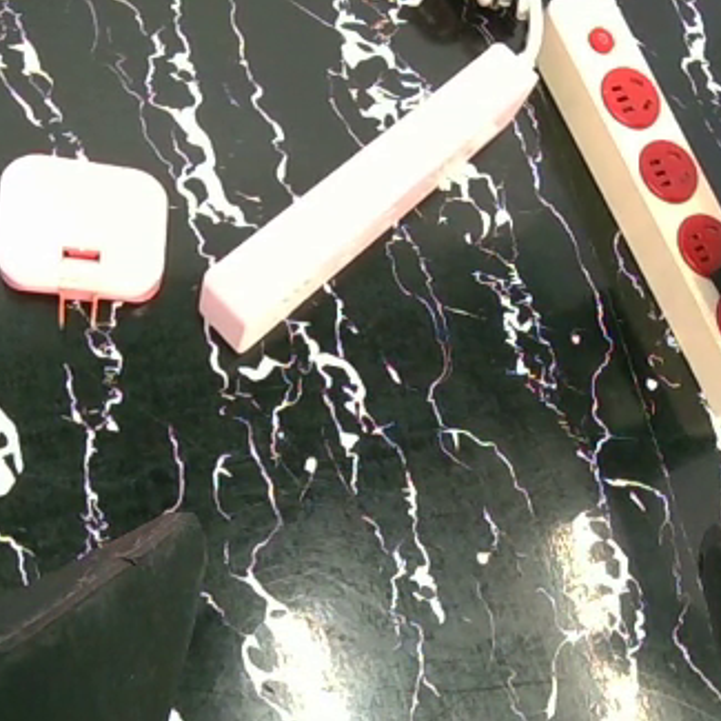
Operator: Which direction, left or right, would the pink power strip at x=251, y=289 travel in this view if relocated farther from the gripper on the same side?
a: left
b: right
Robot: a
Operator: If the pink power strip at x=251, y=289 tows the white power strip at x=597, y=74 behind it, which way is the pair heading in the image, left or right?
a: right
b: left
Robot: b
